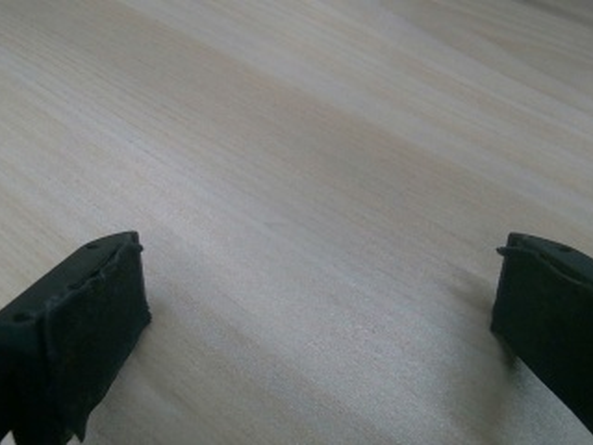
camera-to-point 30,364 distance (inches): 2.2
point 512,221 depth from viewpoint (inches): 4.6
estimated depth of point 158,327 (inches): 3.9
